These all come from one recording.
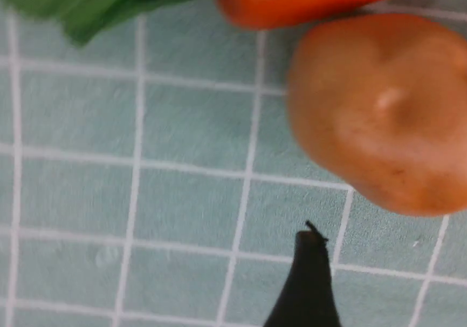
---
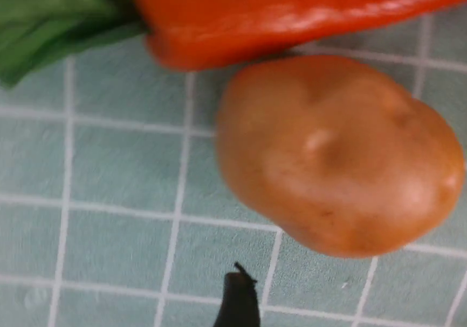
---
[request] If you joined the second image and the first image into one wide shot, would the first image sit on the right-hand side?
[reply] no
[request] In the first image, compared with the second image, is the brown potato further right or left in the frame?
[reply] right
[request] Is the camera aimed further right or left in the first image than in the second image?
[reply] left
